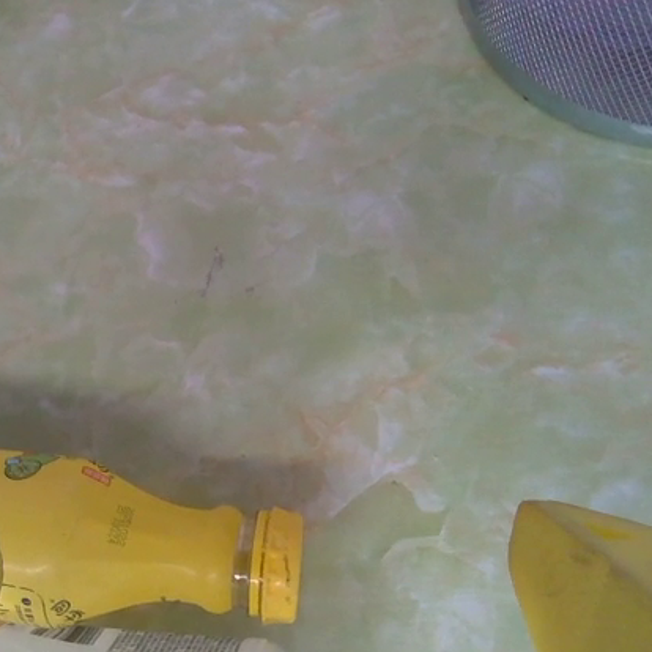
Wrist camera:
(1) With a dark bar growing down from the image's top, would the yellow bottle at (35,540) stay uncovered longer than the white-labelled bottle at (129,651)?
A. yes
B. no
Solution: B.
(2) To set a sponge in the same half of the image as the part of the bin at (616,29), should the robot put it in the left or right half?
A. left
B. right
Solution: B.
